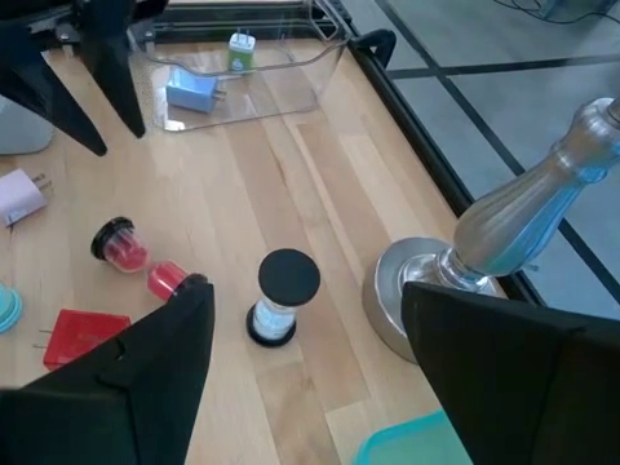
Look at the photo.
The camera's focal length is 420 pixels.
further back: the blue block located at (193, 92) or the red timer located at (138, 253): the blue block
the black-capped timer located at (283, 297) observed depth: 30.2 cm
camera depth of the spot at (377, 323): 40.6 cm
3D distance between the blue block located at (193, 92) and the red timer located at (138, 253): 23.2 cm
the spot at (588, 96) → the black-capped timer located at (283, 297) length: 285.6 cm
